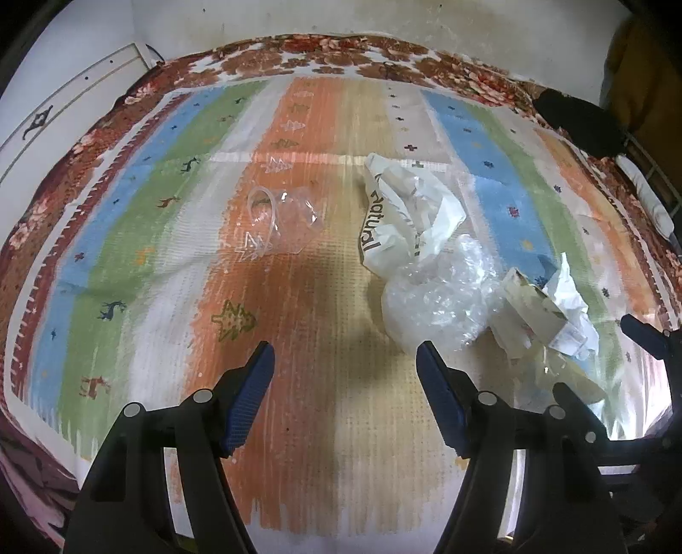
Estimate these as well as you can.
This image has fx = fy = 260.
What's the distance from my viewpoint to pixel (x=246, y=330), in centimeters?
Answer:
about 20.8 cm
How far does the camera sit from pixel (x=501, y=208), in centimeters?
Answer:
about 31.4 cm
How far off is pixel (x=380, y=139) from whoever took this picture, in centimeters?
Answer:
about 37.2 cm
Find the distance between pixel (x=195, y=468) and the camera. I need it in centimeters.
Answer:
about 4.5 cm
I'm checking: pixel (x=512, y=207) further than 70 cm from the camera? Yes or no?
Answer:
no
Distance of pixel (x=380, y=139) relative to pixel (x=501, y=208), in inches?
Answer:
about 8.4 in
